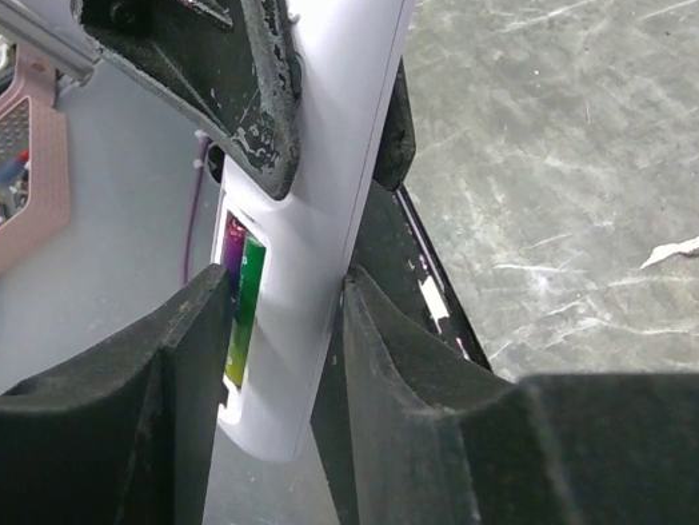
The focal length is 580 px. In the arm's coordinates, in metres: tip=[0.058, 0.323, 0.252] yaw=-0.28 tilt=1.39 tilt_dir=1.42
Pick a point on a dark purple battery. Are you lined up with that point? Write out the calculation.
Dark purple battery: pixel (234, 230)
Where the gripper would land, going straight down: (282, 274)
Error right in the picture: about -0.007 m
Error up in the picture: about 0.009 m
Picture right, in the arm's axes = (cos(yaw), sin(yaw)) = (cos(-0.28), sin(-0.28)) = (0.961, -0.276)
Picture up, in the arm's axes = (-sin(yaw), cos(yaw)) = (0.276, 0.961)
Move = error right * picture right + error up * picture up = -0.007 * (0.961, -0.276) + 0.009 * (0.276, 0.961) = (-0.004, 0.011) m
Goal = tip + move = (0.058, 0.323) + (-0.004, 0.011) = (0.054, 0.334) m
Length of the move = sqrt((-0.004)^2 + 0.011^2) = 0.012 m
Lined up (within 0.02 m)? 0.012 < 0.02, so yes
